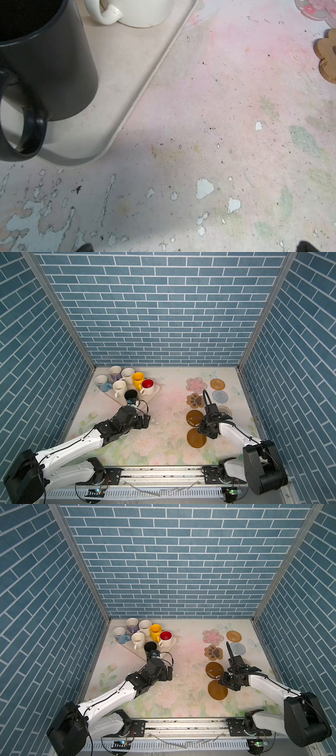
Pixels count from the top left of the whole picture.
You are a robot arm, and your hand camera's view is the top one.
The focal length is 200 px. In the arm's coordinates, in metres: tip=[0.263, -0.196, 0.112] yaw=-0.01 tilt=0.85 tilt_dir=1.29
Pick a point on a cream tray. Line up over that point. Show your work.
Cream tray: at (131, 66)
Where the gripper would land: (162, 226)
Gap right in the image ≈ -0.043 m
Gap up in the image ≈ 0.153 m
Image right, in the arm's axes = (cos(yaw), sin(yaw)) = (cos(-0.01), sin(-0.01)) = (1.000, -0.010)
Image up, in the arm's axes = (-sin(yaw), cos(yaw)) = (0.010, 1.000)
Move = gap right × image right + gap up × image up = -0.043 × (1.000, -0.010) + 0.153 × (0.010, 1.000) = (-0.041, 0.153) m
New position = tip + move = (0.263, -0.196) + (-0.041, 0.153) = (0.222, -0.043) m
Length of the move = √((-0.041)² + 0.153²) = 0.158 m
Lined up to begin with (within 0.02 m)? 0.158 ≥ 0.02, so no
